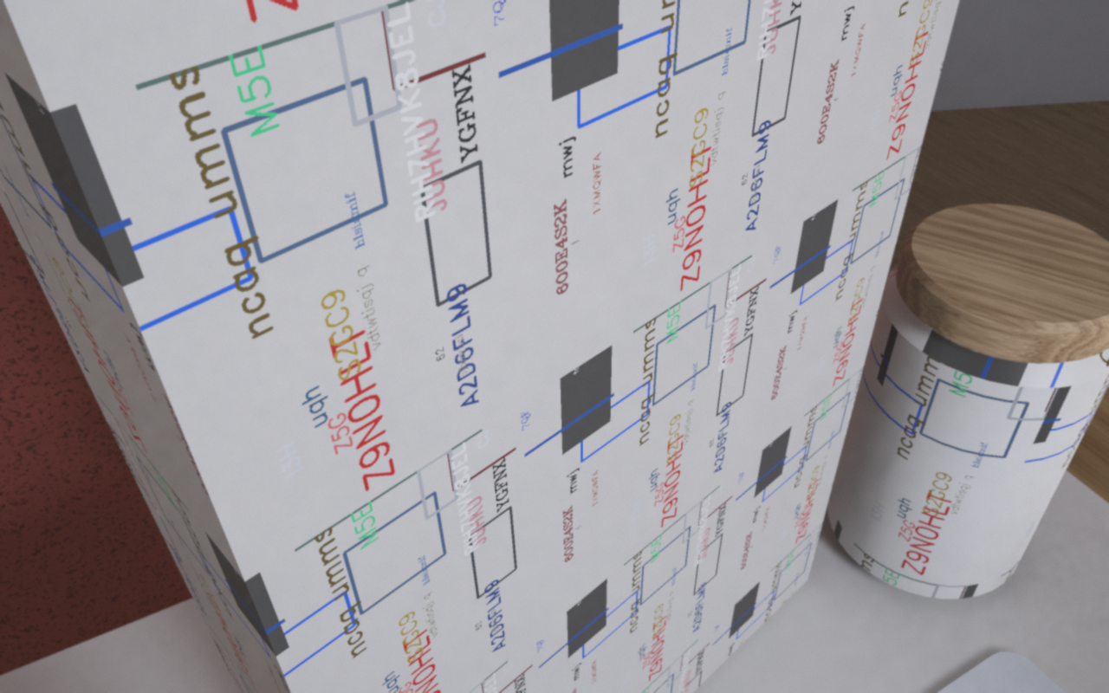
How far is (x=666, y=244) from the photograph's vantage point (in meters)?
0.17

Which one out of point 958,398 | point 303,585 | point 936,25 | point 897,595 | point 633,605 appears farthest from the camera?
point 897,595

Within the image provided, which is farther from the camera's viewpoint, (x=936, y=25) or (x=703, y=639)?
(x=703, y=639)

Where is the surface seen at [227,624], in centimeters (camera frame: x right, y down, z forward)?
(-6.4, 5.4, 17.8)

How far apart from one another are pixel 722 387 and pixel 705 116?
7.5 cm

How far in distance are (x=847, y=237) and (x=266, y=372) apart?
152 millimetres

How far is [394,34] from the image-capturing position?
0.10 metres

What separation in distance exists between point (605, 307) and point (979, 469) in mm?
179

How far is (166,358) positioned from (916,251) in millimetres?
234

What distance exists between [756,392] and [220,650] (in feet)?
0.47

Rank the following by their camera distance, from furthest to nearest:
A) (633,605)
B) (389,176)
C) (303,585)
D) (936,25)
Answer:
(633,605)
(936,25)
(303,585)
(389,176)

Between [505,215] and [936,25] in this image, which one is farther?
[936,25]

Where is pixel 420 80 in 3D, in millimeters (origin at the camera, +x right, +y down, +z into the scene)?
(-16, -32, 111)

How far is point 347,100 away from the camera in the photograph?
0.10 m

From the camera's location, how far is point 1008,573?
0.33 metres

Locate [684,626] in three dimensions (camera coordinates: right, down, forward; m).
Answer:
(0.039, 0.083, 0.270)

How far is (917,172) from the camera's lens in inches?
92.88

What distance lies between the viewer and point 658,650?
0.26 m

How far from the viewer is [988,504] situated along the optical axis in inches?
11.51

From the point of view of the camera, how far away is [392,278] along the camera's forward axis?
123 millimetres

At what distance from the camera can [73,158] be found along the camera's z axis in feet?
0.28

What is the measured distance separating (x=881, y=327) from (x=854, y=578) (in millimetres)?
106

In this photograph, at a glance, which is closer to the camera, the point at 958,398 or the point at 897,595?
the point at 958,398
